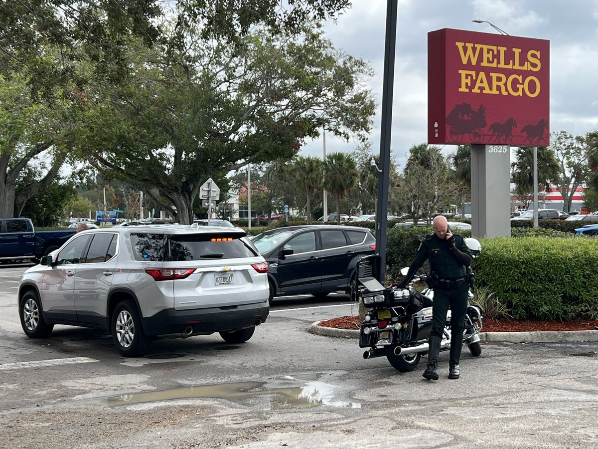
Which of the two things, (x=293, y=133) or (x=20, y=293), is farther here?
(x=293, y=133)

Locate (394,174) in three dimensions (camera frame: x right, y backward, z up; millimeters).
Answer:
(6033, -43438, 3118)

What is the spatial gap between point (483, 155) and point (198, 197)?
48.9 m

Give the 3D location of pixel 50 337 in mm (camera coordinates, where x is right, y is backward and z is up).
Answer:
(-3973, -11047, -1805)

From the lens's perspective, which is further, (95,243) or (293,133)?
(293,133)

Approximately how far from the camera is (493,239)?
1248 cm

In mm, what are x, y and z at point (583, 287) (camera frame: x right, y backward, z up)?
(4468, -10836, -989)

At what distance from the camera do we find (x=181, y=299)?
864 centimetres

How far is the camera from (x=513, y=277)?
10773 mm

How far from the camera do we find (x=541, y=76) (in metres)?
17.2

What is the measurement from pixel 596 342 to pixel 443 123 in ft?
24.0

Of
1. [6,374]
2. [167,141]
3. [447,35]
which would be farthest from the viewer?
[167,141]

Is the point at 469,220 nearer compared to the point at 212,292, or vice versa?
the point at 212,292

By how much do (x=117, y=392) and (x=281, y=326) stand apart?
4.97 metres

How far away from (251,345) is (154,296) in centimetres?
199

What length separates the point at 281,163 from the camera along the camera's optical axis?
41.3m

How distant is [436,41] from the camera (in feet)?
53.2

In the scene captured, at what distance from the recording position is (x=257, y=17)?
1138 centimetres

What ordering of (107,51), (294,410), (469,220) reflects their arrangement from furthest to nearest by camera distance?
(469,220)
(107,51)
(294,410)

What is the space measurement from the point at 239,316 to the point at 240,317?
0.08 feet

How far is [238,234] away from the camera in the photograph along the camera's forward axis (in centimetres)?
946

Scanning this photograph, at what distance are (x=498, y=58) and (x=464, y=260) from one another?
34.6 feet

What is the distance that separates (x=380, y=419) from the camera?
19.6 ft
